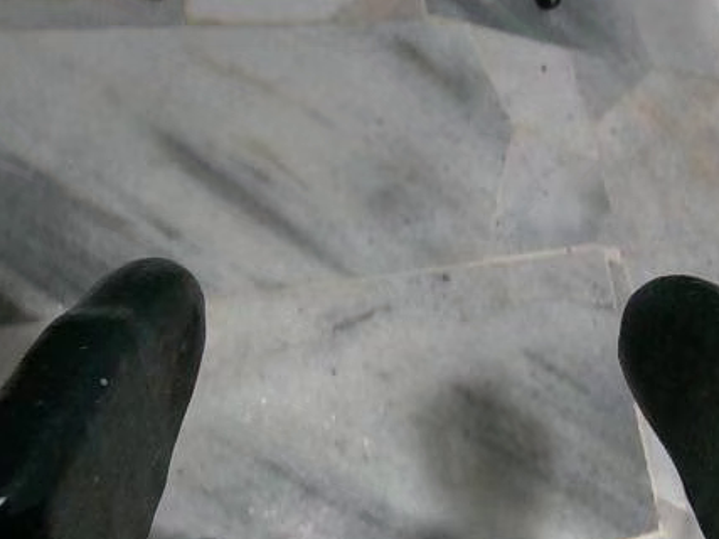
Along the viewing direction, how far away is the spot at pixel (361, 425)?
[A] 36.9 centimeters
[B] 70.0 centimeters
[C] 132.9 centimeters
[B] 70.0 centimeters
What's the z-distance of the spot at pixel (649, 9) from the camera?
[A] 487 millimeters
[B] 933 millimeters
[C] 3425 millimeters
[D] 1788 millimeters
[B] 933 millimeters
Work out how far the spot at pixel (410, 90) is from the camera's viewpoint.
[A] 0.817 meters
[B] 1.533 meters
[A] 0.817 meters
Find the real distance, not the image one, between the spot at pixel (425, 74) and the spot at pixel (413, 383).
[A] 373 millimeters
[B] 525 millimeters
[A] 373 millimeters
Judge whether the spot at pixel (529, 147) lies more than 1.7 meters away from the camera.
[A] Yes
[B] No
[B] No
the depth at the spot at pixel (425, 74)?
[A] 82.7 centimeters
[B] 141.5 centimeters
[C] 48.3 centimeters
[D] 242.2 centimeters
[A] 82.7 centimeters
